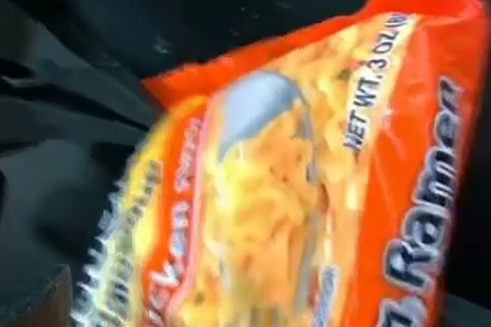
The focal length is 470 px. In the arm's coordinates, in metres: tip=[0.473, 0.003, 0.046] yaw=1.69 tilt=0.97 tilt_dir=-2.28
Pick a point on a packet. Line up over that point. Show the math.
Packet: at (283, 254)
Where the gripper would land: (226, 288)
Gap right in the image ≈ 0.019 m
Gap up in the image ≈ 0.005 m
Image right, in the arm's axes = (cos(yaw), sin(yaw)) = (cos(1.69), sin(1.69)) = (-0.119, 0.993)
Image up, in the arm's axes = (-sin(yaw), cos(yaw)) = (-0.993, -0.119)
Move = gap right · image right + gap up · image up = 0.019 · (-0.119, 0.993) + 0.005 · (-0.993, -0.119) = (-0.007, 0.018) m
Goal = tip + move = (0.473, 0.003) + (-0.007, 0.018) = (0.466, 0.021) m
Distance to move = √((-0.007)² + 0.018²) = 0.019 m
Already lined up (within 0.02 m)? 0.019 < 0.02, so yes
